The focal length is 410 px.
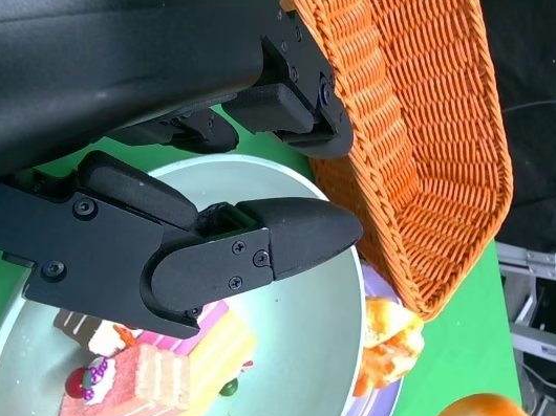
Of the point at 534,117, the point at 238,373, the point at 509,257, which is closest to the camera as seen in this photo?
the point at 238,373

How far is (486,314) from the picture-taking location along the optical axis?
0.58 m

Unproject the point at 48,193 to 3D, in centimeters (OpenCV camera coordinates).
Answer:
(-4.6, -0.3, 8.1)

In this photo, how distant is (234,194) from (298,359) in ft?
0.45

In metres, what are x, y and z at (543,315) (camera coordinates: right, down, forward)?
(1.002, 0.407, 1.562)

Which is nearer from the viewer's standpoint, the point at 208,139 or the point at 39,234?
the point at 39,234

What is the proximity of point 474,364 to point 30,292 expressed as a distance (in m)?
0.61

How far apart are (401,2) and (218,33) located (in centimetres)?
33.8

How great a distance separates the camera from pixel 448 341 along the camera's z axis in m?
0.51

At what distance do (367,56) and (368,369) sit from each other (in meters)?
0.26

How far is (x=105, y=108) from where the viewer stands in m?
0.06

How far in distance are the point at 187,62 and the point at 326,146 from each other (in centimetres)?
9.6

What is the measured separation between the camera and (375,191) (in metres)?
0.27

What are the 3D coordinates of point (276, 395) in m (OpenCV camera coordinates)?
(-0.001, 0.122, 0.271)

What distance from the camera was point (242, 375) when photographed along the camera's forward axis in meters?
0.28

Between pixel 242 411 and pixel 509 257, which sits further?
pixel 509 257

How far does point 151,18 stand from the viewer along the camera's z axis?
6.4 cm

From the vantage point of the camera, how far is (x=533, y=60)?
28.00 inches

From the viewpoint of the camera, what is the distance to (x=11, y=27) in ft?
0.17

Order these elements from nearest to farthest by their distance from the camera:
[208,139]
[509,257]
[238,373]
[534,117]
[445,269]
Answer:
1. [208,139]
2. [238,373]
3. [445,269]
4. [534,117]
5. [509,257]

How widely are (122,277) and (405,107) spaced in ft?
1.22

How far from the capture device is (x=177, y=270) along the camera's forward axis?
93mm
